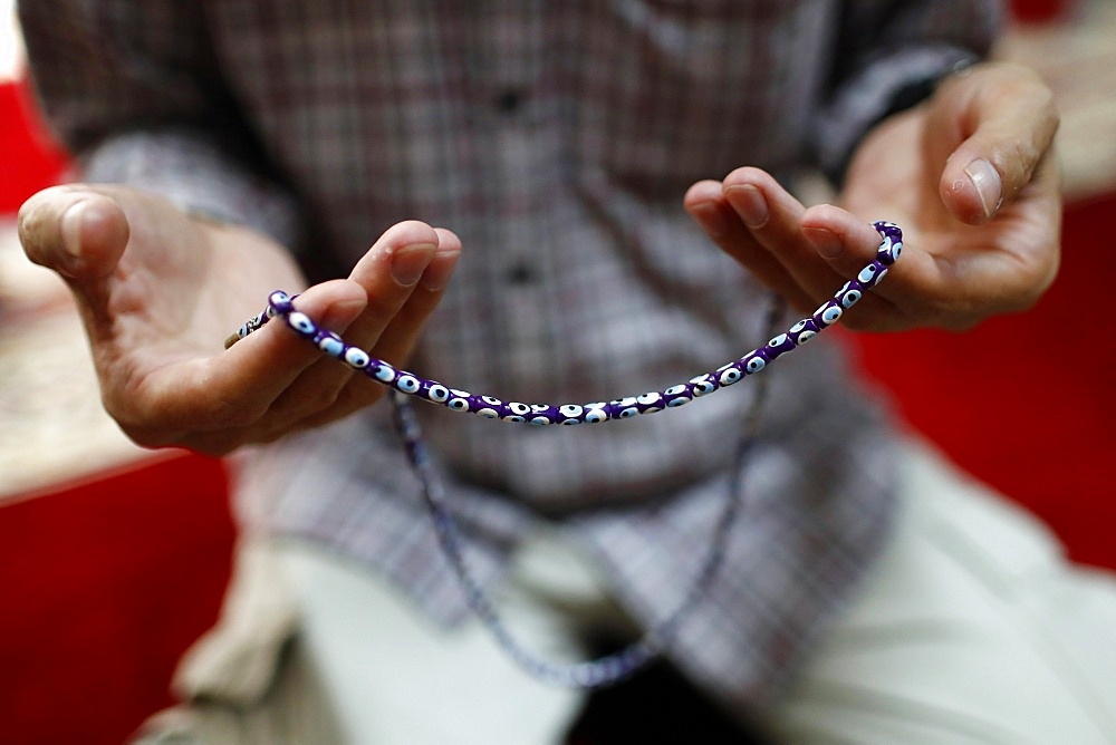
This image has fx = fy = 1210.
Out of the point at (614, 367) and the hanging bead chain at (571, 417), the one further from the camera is the point at (614, 367).
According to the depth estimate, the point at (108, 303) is 18.8 inches from the camera.
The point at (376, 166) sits 24.9 inches from the camera.
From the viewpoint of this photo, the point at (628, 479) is 27.1 inches away.
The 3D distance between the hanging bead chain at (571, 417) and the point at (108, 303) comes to 7.4 inches.
